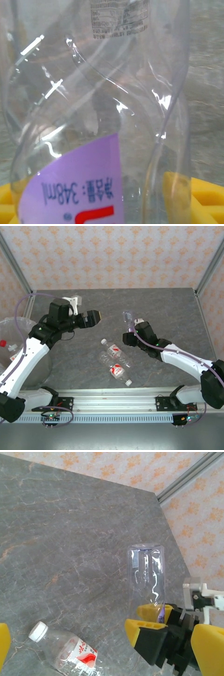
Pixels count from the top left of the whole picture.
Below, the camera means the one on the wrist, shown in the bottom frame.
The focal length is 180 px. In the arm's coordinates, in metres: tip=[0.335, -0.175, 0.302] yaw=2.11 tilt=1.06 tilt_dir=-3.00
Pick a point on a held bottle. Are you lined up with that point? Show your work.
Held bottle: at (146, 571)
Spot straight below the gripper: (5, 651)
Gap right in the picture ≈ 0.142 m
Gap up in the picture ≈ 0.106 m
Picture right, in the arm's axes = (cos(yaw), sin(yaw)) = (cos(2.11), sin(2.11)) = (-0.513, 0.858)
Picture up, in the arm's axes = (-sin(yaw), cos(yaw)) = (-0.858, -0.513)
Move = gap right * picture right + gap up * picture up = 0.142 * (-0.513, 0.858) + 0.106 * (-0.858, -0.513) = (-0.164, 0.067) m
Goal = tip + move = (0.335, -0.175) + (-0.164, 0.067) = (0.171, -0.108) m
Distance to move = sqrt((-0.164)^2 + 0.067^2) = 0.177 m
Lined up (within 0.02 m)? 0.177 >= 0.02, so no
